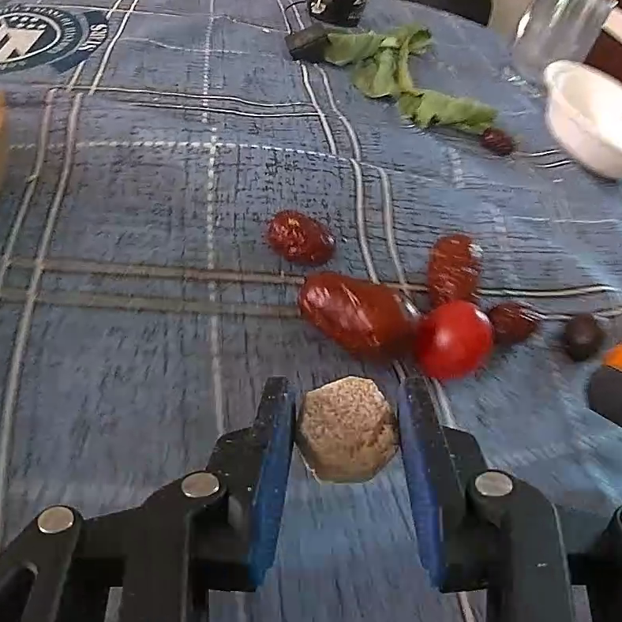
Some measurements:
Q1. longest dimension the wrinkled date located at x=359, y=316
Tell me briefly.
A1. 44 millimeters.

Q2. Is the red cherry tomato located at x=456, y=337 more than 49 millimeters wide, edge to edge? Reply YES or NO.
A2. NO

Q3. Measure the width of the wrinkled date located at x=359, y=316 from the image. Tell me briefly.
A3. Around 26 millimeters across.

